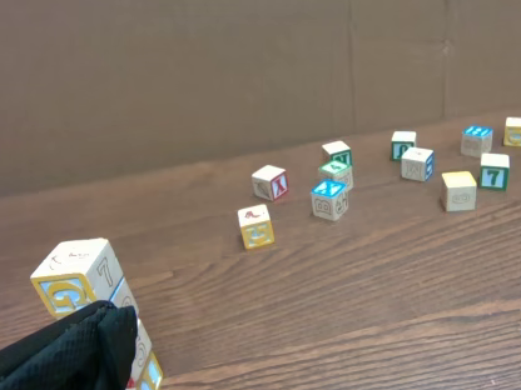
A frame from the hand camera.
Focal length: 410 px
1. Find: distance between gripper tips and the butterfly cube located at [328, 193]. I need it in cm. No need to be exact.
34 cm
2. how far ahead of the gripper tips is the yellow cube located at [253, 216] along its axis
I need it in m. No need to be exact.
0.28 m
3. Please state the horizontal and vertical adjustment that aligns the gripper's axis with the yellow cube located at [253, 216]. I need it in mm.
68 mm to the left, then 140 mm down
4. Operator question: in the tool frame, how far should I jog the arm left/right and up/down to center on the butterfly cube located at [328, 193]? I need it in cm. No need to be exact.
1 cm to the right, then 13 cm down
